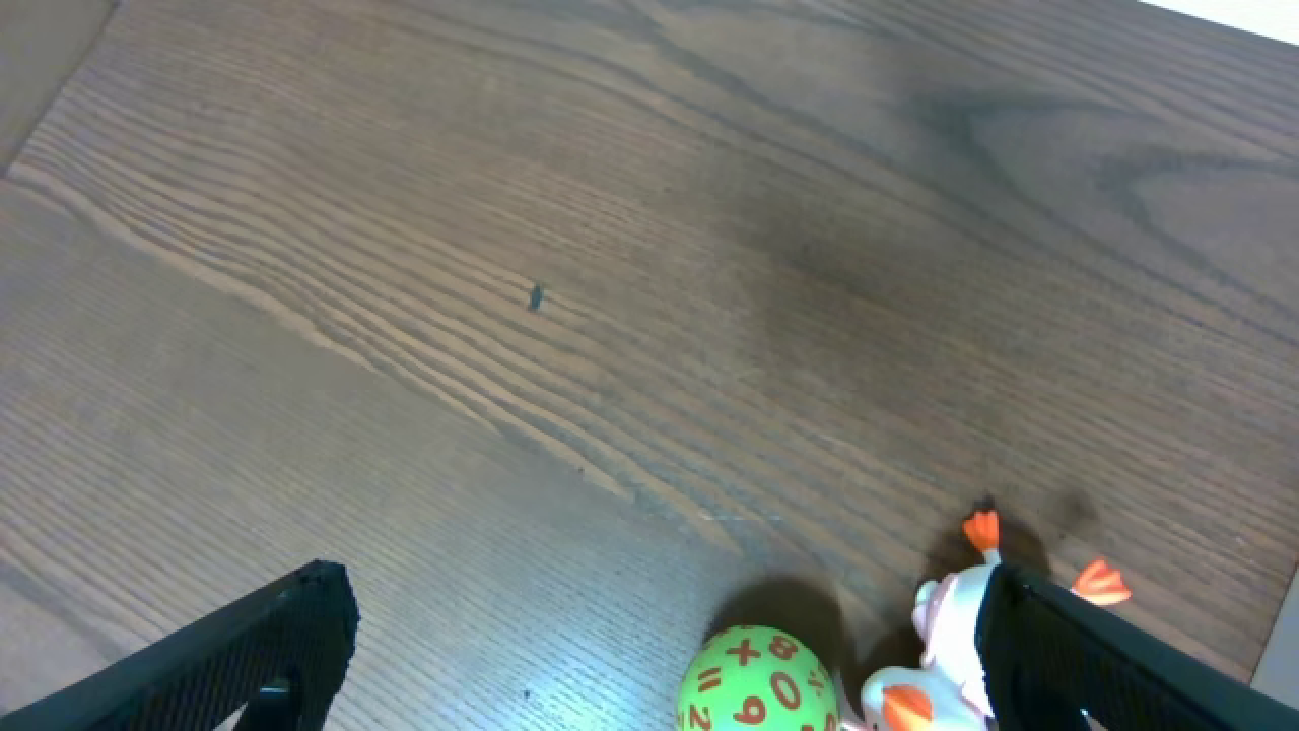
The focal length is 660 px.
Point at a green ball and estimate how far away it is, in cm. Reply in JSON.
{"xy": [756, 687], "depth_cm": 25.1}
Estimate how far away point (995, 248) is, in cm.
33.1
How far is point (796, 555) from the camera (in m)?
0.313
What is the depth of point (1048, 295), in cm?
32.3
